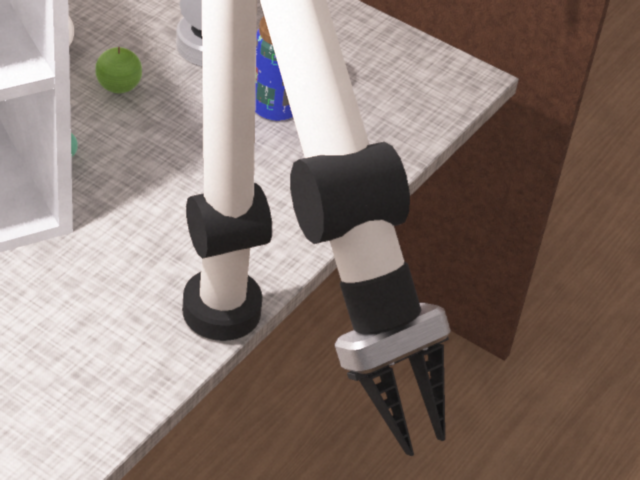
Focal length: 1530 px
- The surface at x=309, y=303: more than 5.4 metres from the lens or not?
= No.
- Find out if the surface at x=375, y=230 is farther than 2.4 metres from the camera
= No.
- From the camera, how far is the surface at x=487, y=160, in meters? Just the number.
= 2.71
